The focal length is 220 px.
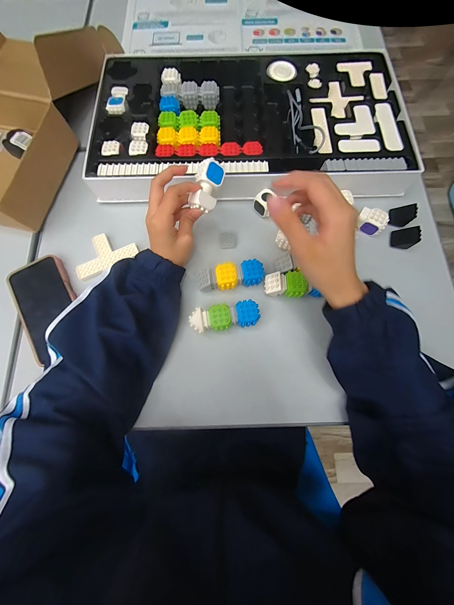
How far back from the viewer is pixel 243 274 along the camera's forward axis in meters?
0.331

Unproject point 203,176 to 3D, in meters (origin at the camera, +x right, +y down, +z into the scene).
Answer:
(-0.032, -0.173, 0.300)

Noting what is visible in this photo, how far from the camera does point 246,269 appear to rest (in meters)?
0.331

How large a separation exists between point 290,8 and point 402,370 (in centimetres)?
81.8

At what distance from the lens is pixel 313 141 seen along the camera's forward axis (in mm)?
382

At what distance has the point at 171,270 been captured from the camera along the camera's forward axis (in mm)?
317

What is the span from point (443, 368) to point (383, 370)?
13.5 cm

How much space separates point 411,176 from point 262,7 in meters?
0.565

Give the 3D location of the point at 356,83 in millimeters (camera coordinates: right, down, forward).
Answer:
(238, -404, 405)

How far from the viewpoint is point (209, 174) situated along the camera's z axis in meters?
0.300

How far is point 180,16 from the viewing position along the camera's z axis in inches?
20.40

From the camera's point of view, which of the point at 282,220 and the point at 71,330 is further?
the point at 71,330

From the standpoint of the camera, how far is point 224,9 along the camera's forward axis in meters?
0.523

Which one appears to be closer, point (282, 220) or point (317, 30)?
point (282, 220)

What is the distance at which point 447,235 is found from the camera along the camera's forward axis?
1.105m

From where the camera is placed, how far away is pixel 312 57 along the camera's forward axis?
0.422m

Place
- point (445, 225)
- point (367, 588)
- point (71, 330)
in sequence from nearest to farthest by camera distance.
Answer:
point (367, 588) < point (71, 330) < point (445, 225)

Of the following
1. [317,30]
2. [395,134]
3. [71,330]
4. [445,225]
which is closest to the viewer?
[71,330]

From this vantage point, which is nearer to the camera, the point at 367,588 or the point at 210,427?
the point at 367,588

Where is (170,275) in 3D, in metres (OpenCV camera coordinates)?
(-0.082, -0.039, 0.318)

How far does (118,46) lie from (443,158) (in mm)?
1599

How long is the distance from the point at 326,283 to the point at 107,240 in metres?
0.351
